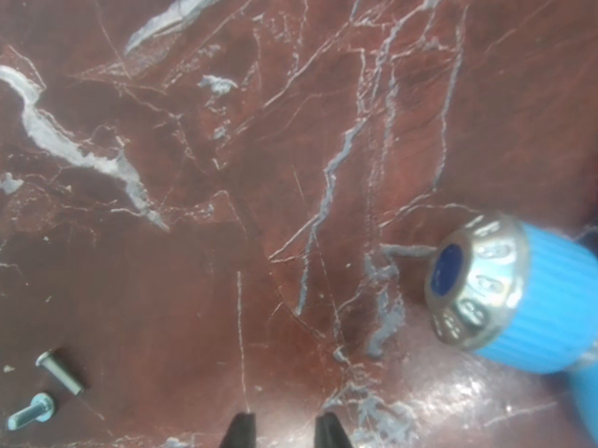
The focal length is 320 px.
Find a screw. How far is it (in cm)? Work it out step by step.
Pixel: (46, 360)
Edge pixels: (40, 355), (78, 394)
Size in pixels = √((78 − 40)² + (394 − 355)²) = 54 px
Physical size ≈ 2.3 cm
Distance from the camera = focal length × physical size ÷ size in pixels = 320 × 2.3 ÷ 54 = 13.6 cm
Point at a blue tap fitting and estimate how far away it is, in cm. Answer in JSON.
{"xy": [525, 301], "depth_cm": 7.6}
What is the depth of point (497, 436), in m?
0.11
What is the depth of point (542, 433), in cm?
11.1
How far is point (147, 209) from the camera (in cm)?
13.6
